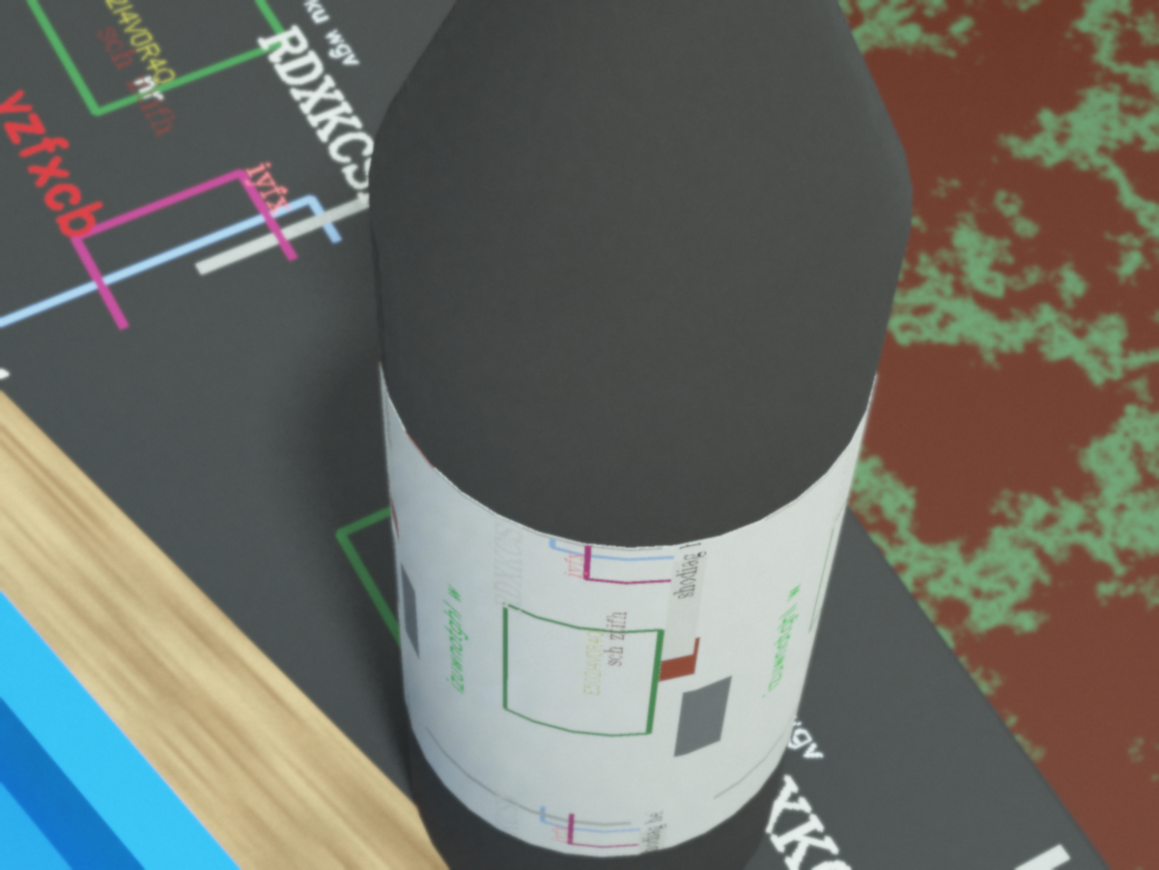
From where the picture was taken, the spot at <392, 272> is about 0.309 m away.
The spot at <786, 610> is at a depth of 0.366 m.
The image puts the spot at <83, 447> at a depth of 0.514 m.
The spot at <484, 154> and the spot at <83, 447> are 0.249 m apart.
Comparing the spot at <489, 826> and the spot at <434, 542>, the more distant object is the spot at <489, 826>.
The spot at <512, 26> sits 0.279 m from the camera.
